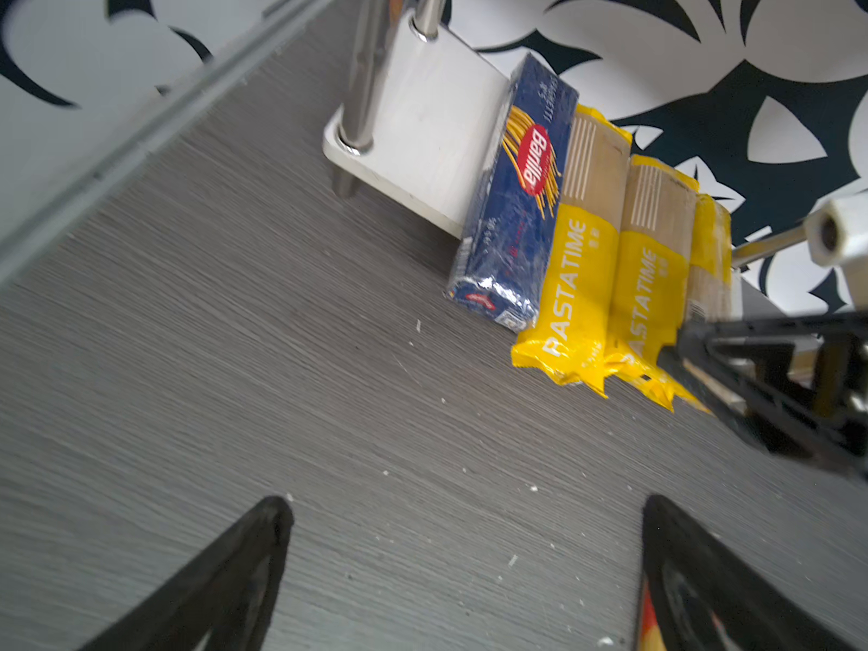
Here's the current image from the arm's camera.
If a gradient fades the image to black at its top edge, which of the chrome post at column 363, row 84 or the dark blue Barilla pack at column 519, row 197 would be dimmed more? the chrome post
Suppose a caption reads 'the dark blue Barilla pack at column 519, row 197 appears on the right side of the chrome post at column 363, row 84'. Is the caption in error? no
